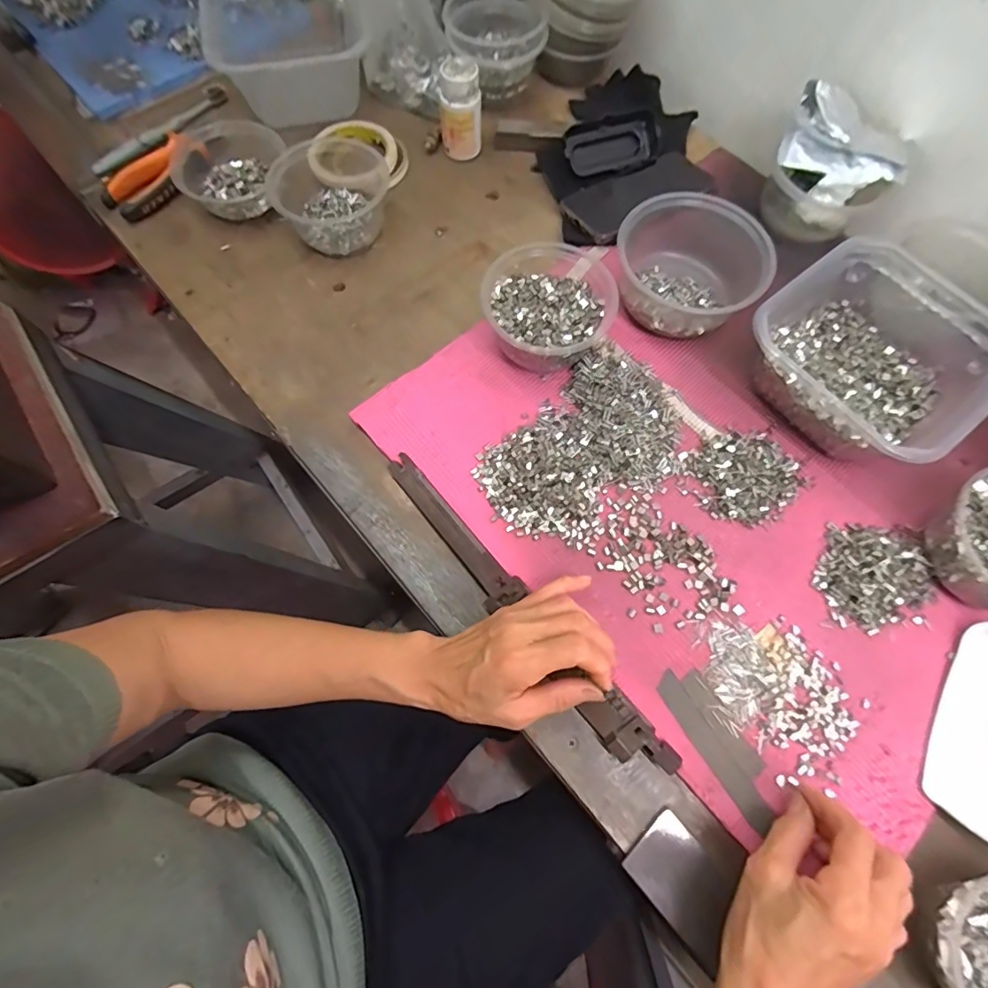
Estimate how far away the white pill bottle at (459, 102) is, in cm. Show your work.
Edges: (458, 55), (462, 161)
Actual size ≈ 11.7 cm
Size in pixels = sqrt((462 - 458)^2 + (161 - 55)^2) = 106 px
Focal length ≈ 510 px
Distance = focal length * actual size / size in pixels = 510 * 11.7 / 106 = 56.3 cm
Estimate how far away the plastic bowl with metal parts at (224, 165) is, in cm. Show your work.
Edges: (176, 148), (286, 148)
Actual size ≈ 11.7 cm
Size in pixels = 286 - 176 = 110 px
Distance = focal length * actual size / size in pixels = 510 * 11.7 / 110 = 54.2 cm
